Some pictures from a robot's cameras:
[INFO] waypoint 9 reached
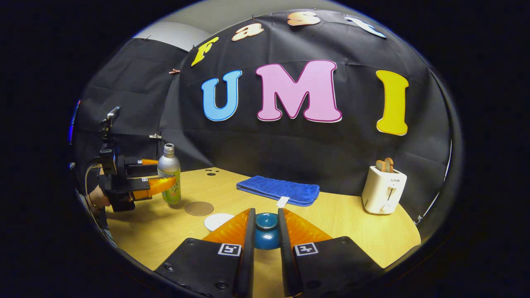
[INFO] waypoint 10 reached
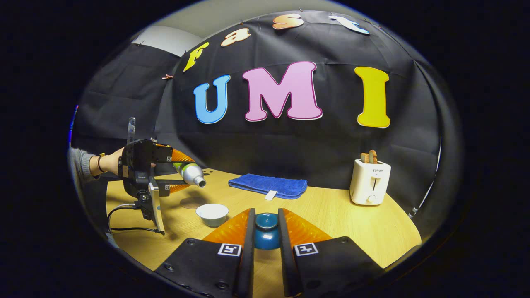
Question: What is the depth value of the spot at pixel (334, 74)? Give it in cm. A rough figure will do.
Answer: It's about 40 centimetres away.

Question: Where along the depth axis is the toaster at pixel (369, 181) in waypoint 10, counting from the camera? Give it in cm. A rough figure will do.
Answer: Looks like 31 centimetres.

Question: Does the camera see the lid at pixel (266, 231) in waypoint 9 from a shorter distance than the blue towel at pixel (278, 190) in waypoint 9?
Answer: Yes

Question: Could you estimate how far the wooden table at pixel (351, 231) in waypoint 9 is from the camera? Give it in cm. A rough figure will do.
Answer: That's 24 centimetres.

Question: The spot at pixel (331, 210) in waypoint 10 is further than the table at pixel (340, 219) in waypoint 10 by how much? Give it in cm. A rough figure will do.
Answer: 6 centimetres more distance.

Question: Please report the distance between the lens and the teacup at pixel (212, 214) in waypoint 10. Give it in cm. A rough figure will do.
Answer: The camera is 28 centimetres from the teacup at pixel (212, 214) in waypoint 10.

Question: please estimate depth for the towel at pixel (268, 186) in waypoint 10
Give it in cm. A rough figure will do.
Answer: It's about 58 centimetres away.

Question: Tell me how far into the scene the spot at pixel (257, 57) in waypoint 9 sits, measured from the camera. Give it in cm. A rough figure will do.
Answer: Roughly 54 centimetres.

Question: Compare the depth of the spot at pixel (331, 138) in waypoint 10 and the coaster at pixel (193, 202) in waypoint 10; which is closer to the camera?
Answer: It looks like the coaster at pixel (193, 202) in waypoint 10 is nearer.

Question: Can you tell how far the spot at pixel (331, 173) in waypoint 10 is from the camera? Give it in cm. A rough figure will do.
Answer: The camera is 54 centimetres from the spot at pixel (331, 173) in waypoint 10.

